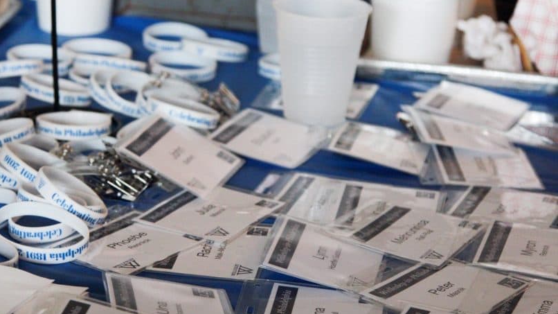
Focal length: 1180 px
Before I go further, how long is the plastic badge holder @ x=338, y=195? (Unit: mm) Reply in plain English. The object referred to as the plastic badge holder @ x=338, y=195 is roughly 124mm long.
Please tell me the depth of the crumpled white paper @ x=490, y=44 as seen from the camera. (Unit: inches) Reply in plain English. From where the picture was taken, the crumpled white paper @ x=490, y=44 is about 37.7in away.
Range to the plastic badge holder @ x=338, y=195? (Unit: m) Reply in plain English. From the viewpoint of this photo, the plastic badge holder @ x=338, y=195 is 0.777m away.
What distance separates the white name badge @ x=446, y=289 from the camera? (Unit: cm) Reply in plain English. The distance from the camera to the white name badge @ x=446, y=289 is 68.7cm.
